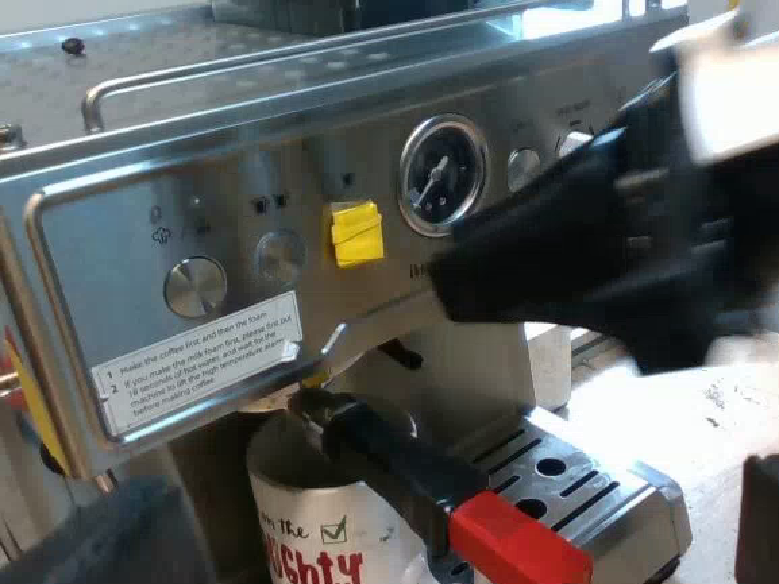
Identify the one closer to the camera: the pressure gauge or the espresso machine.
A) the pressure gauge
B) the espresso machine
B) the espresso machine
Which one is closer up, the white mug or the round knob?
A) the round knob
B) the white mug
A) the round knob
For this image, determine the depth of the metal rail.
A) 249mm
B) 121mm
A) 249mm
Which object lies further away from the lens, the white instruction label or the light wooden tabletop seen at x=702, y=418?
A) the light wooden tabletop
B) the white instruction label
A) the light wooden tabletop
